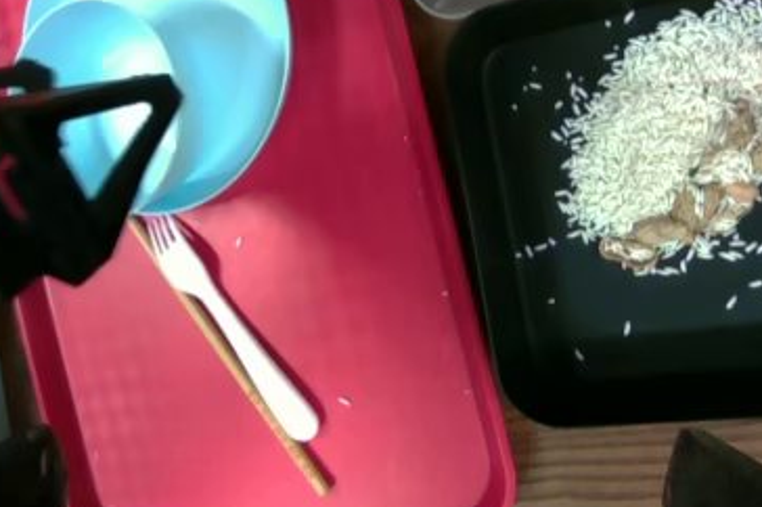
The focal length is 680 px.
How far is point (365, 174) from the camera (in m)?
0.360
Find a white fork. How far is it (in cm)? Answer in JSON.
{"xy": [176, 256], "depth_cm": 39.7}
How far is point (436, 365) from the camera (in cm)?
35.3
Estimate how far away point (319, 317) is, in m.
0.376
